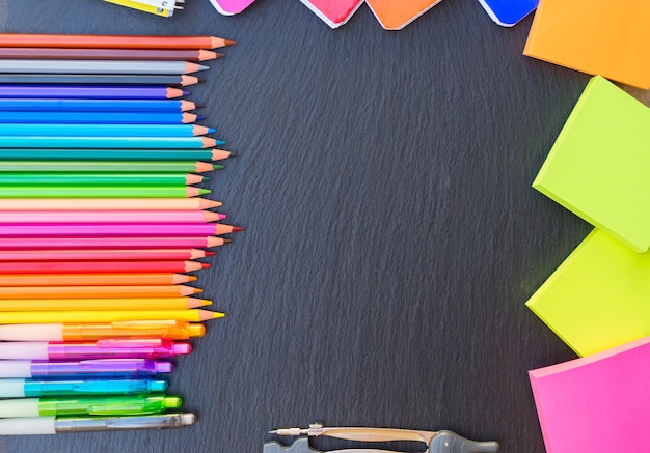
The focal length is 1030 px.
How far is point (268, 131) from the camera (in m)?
0.62
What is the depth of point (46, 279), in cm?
59.4
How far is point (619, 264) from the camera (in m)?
0.62
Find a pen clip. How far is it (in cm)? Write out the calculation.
Location: (133, 342)
Opposite edges: (95, 343), (170, 342)
Span in pixels = √((170 - 95)² + (343 - 342)²) = 75 px
True span ≈ 4.4 cm
Depth = focal length · true span / span in pixels = 1030 · 4.4 / 75 = 60.4 cm
